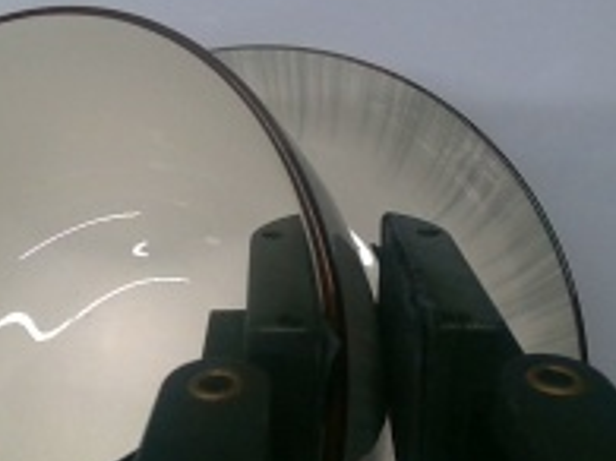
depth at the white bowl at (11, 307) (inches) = 6.5
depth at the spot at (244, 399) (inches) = 2.6
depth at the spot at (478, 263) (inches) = 7.1
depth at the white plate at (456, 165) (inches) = 7.1
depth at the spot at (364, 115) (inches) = 7.5
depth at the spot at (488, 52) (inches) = 8.6
